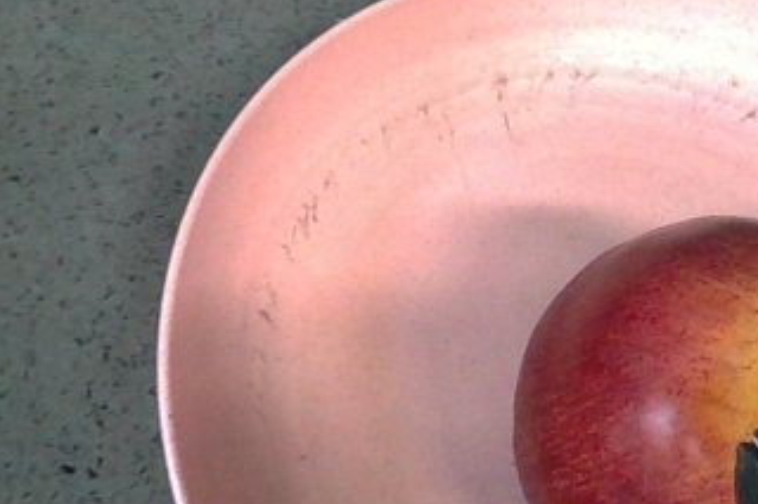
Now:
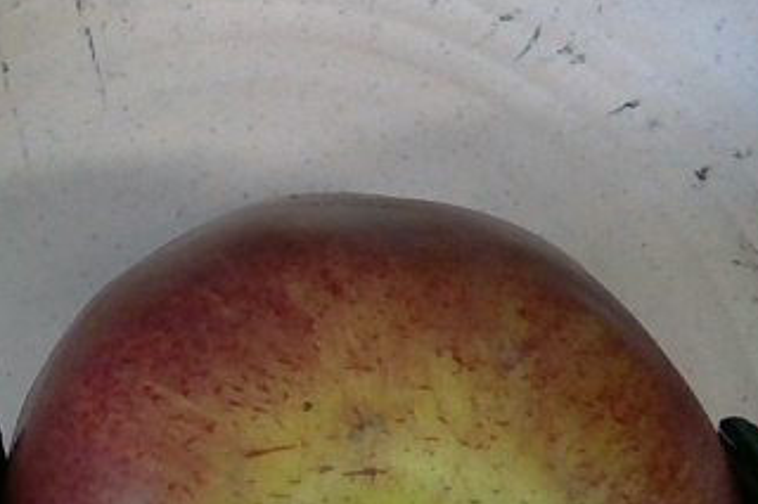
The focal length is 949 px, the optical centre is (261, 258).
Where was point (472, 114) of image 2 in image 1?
out of view
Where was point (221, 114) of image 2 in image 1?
[593, 178]
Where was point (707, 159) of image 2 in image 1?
out of view
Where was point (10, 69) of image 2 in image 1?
[455, 133]
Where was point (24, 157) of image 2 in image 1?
[464, 189]
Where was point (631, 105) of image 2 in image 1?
out of view
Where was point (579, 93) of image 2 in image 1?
out of view
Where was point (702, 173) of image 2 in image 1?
out of view
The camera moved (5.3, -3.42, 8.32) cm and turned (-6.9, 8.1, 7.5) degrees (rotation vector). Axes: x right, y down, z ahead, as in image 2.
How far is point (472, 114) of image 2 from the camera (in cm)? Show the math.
Match in image 1: out of view, so can't triangulate
Depth by eye ≈ 17.4 cm
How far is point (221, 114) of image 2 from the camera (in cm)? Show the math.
Match in image 1: (593, 178)
Lens distortion: small
Corrected for the turn = (593, 178) rotated by (6.9, -8.1, -7.5) degrees = (434, 33)
Shift in x = 434 - 221 = 213 px
Pixels from centre = 434 - 261 = 173 px
Depth = (focal length · move right - pixels from centre · move ahead) / shift = (949 · 5.3 - 173 · 8.32) / 213 = (5029.7 - 1439.36) / 213 = 3590.34 / 213 = 16.9 cm
